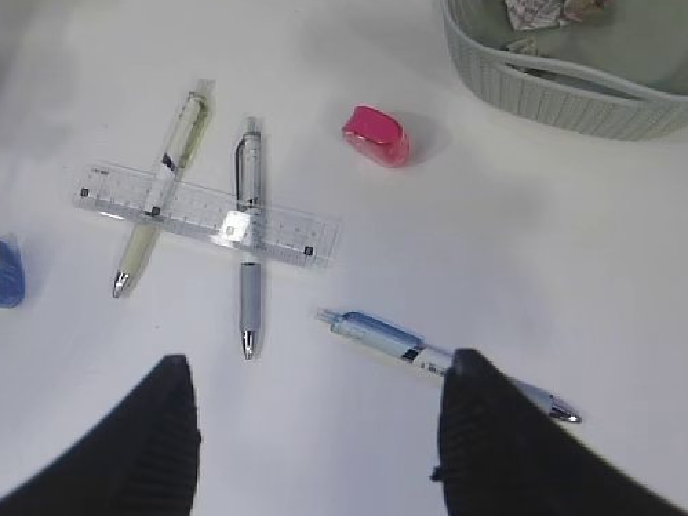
The gripper's remaining advance to be level with the blue-grey pen at (370, 331) is 21.9 centimeters.
From the fingertips, the distance to the pink sharpener comes to 27.1 centimeters.
I need to move sideways to line up with the blue-grey pen at (370, 331), and the move is 3.5 centimeters to the right.
